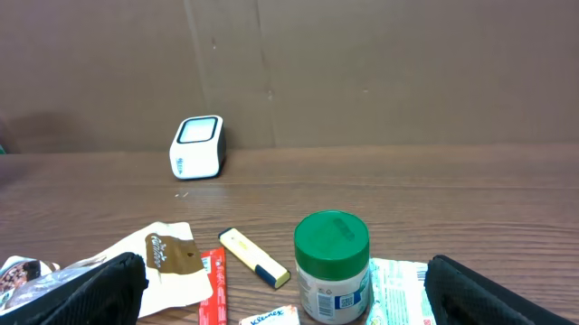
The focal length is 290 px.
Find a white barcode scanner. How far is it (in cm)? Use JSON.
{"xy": [197, 147], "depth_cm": 53.2}
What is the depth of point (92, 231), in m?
0.437
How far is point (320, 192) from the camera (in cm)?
47.0
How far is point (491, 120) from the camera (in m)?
0.546
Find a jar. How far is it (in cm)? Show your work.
Pixel: (330, 235)
Opposite edges: (297, 267), (367, 267)
Size in pixels = 367 - 297 = 70 px
Physical size ≈ 5.8 cm
Distance from the camera = focal length · physical size / size in pixels = 290 · 5.8 / 70 = 24.0 cm
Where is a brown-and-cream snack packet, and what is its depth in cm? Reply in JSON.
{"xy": [164, 244], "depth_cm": 35.1}
